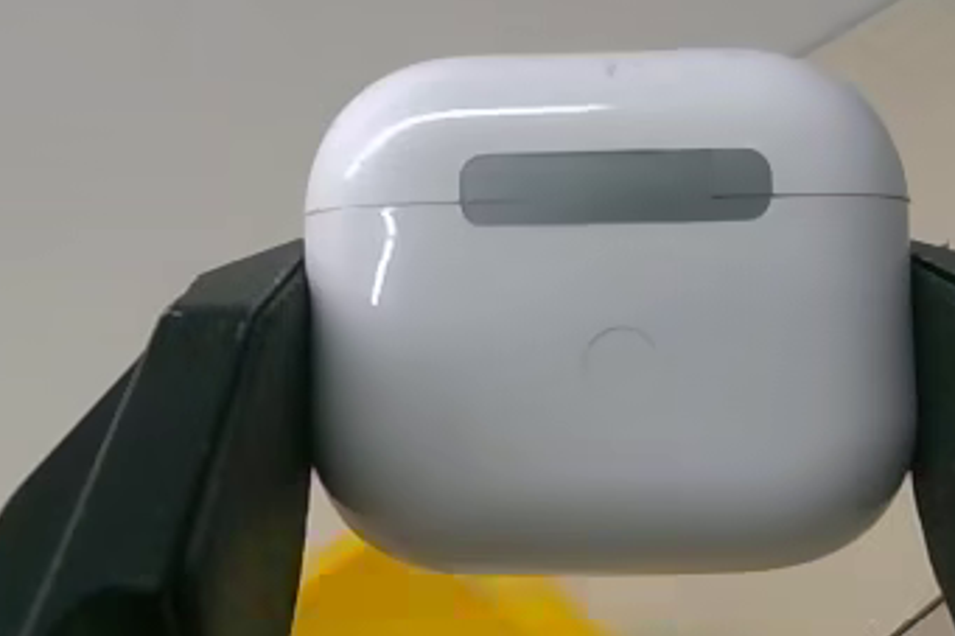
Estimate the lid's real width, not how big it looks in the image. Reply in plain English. Around 14 mm, I'd say.
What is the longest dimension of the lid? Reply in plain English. Looks like 46 mm.
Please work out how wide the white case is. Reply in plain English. About 48 mm across.
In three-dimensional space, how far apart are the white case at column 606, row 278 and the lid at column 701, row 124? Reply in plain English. My estimate is 14 mm.
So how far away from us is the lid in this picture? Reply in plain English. It's roughly 87 mm from the lens.
